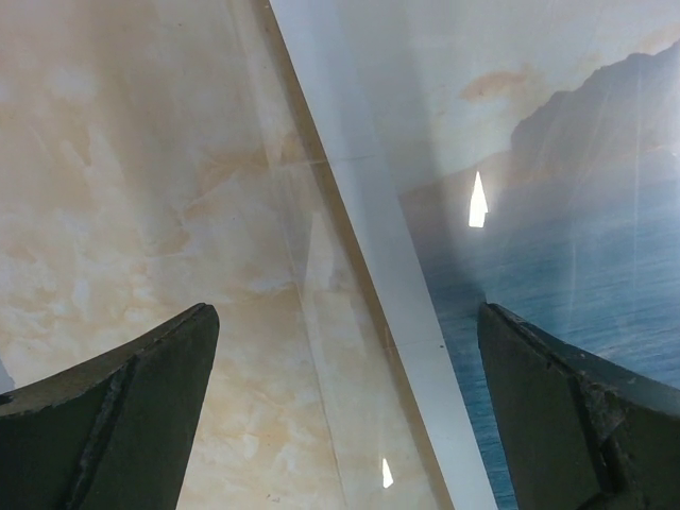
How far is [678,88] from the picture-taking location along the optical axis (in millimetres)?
121

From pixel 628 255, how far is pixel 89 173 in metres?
0.182

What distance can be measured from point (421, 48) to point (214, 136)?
71mm

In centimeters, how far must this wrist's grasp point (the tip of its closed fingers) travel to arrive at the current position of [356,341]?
2.2

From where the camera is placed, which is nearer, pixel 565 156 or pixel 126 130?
pixel 565 156

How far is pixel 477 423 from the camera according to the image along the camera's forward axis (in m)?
0.167

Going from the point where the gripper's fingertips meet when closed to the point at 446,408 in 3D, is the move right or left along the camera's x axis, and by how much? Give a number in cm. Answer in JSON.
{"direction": "right", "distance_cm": 3.7}

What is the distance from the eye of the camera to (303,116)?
144mm

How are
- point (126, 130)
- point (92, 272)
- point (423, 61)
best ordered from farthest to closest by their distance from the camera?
point (92, 272) > point (126, 130) > point (423, 61)

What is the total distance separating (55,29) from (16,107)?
0.107 feet

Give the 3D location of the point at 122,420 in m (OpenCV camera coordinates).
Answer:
(-0.041, 0.032, 0.088)

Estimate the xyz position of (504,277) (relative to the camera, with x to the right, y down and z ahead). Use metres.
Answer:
(0.053, 0.007, 0.147)

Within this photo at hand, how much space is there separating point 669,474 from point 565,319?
0.302 feet

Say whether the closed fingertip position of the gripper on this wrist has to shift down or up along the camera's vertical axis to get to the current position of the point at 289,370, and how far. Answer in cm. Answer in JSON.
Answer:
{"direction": "down", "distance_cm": 2.5}

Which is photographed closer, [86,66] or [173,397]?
[173,397]

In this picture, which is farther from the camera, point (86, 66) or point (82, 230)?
point (82, 230)

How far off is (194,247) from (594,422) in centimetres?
13.5

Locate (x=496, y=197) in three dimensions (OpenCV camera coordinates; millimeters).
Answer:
(48, -18, 140)

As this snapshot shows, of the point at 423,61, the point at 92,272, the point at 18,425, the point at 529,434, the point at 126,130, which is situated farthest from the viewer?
the point at 92,272

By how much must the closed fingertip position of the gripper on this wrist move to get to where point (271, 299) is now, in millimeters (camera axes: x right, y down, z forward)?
(-27, -3, 19)

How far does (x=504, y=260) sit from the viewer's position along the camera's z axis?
5.74 inches

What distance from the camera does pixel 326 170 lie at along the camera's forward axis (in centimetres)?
14.9

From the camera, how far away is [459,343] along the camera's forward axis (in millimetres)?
158

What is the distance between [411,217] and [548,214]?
0.042 m

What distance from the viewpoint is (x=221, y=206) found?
15.9 centimetres

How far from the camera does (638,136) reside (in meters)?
0.127

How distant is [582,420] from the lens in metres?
0.083
